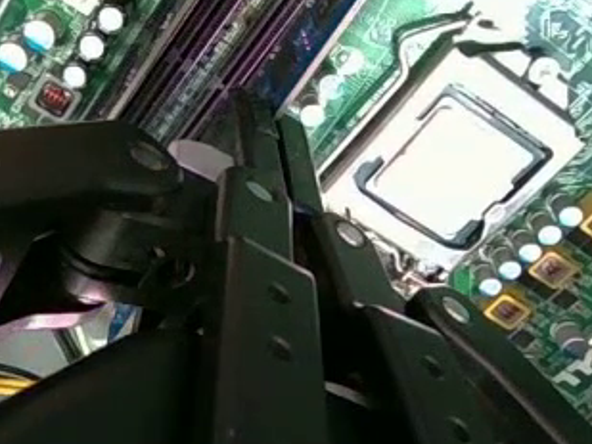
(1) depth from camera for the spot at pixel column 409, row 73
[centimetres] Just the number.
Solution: 19.5
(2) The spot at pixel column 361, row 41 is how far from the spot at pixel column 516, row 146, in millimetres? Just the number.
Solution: 49
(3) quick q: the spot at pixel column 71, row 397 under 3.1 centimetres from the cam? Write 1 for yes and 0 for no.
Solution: 0
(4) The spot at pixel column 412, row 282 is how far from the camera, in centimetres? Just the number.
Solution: 22.7
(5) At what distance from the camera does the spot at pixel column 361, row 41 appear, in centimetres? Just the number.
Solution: 19.1
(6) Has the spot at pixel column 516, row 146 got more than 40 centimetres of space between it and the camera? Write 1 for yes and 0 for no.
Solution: 0
